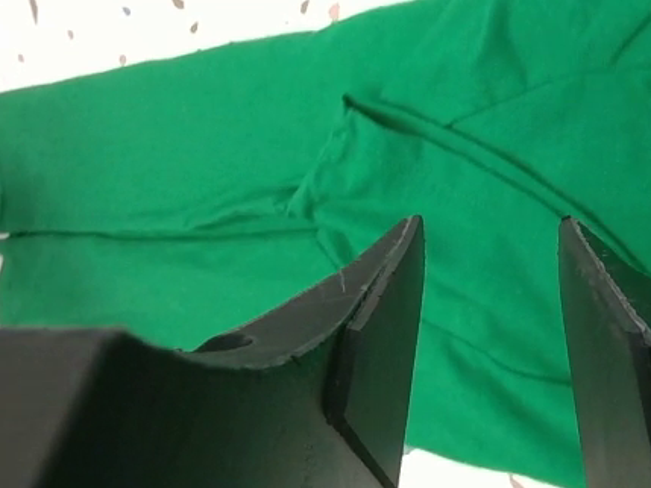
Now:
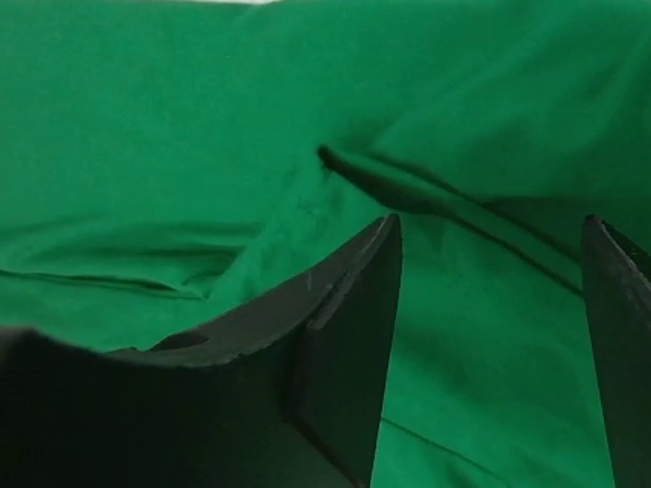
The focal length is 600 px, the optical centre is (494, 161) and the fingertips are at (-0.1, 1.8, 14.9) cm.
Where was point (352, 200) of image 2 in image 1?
[362, 125]
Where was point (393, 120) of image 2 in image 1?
[390, 79]
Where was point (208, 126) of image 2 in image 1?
[292, 104]
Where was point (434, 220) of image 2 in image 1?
[415, 139]
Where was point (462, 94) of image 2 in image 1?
[420, 50]
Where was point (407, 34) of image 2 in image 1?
[394, 24]
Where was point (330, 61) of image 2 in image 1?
[355, 49]
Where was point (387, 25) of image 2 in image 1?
[384, 22]
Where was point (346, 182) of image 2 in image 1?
[358, 113]
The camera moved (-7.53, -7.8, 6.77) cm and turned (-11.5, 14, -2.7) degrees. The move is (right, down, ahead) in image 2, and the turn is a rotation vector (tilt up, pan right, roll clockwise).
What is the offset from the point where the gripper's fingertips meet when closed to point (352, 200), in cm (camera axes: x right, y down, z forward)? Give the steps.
Same point in image 1: (362, 125)
Lens distortion: small
Corrected for the turn = (362, 125) rotated by (11.5, -14, 2.7) degrees = (193, -20)
Disparity in y = -20 - 200 = -220 px
Pixels from centre = -20 - 161 = -181 px
Depth = (focal length * move down - pixels from centre * move ahead) / disparity = (600 * (-7.8) - (-181) * 6.77) / (-220) = (-4680 - (-1225.37)) / (-220) = -3454.63 / (-220) = 15.7 cm
Right of the camera = (x - centre x) * depth / focal length = (352 - 494) * 15.7 / 600 = -3.7 cm
Down from the camera = (y - centre y) * depth / focal length = (200 - 161) * 15.7 / 600 = 1.0 cm
From the fingertips = (right, down, depth) - fingertips = (-3.7, 1.0, 15.7) - (-0.1, 1.8, 14.9) = (-3.6, -0.8, 0.8) cm
Between the fingers? maybe
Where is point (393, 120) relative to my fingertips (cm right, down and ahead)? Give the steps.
Same point in image 1: (390, 79)
Lens distortion: small
Corrected for the turn = (390, 79) rotated by (11.5, -14, 2.7) degrees = (226, -71)
Disparity in y = -71 - 120 = -191 px
Pixels from centre = -71 - 161 = -232 px
Depth = (focal length * move down - pixels from centre * move ahead) / disparity = (600 * (-7.8) - (-232) * 6.77) / (-191) = (-4680 - (-1570.64)) / (-191) = -3109.36 / (-191) = 16.3 cm
Right of the camera = (x - centre x) * depth / focal length = (393 - 494) * 16.3 / 600 = -2.7 cm
Down from the camera = (y - centre y) * depth / focal length = (120 - 161) * 16.3 / 600 = -1.1 cm
From the fingertips = (right, down, depth) - fingertips = (-2.7, -1.1, 16.3) - (-0.1, 1.8, 14.9) = (-2.6, -2.9, 1.4) cm
Between the fingers? no
